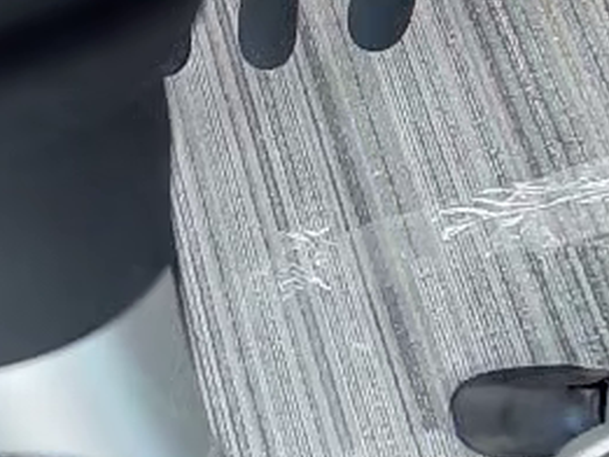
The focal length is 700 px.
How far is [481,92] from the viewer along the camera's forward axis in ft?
2.041

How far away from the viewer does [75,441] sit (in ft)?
0.196

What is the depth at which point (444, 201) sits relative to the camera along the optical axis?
0.611 metres

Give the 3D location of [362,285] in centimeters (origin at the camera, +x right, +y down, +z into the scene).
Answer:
(4.6, 4.7, 61.2)

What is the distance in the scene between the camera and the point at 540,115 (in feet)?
2.002

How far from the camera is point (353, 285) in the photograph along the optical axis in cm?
61.3

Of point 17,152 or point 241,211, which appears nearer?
point 17,152

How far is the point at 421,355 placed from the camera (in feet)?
1.949

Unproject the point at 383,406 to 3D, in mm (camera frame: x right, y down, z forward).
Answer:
(61, 143, 593)

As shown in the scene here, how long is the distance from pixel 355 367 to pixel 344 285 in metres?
0.068

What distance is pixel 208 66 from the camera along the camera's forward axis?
67.5cm

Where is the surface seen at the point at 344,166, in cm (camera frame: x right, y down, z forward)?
(3.2, -5.5, 63.3)

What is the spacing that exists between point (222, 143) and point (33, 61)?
62.0cm

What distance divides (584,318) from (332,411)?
0.204m

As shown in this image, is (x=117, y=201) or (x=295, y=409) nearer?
(x=117, y=201)

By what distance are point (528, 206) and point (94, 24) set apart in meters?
0.583

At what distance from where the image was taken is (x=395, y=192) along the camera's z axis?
621 mm

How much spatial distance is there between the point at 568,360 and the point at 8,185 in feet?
1.888

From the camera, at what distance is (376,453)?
58.8 centimetres

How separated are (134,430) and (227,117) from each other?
0.614 meters
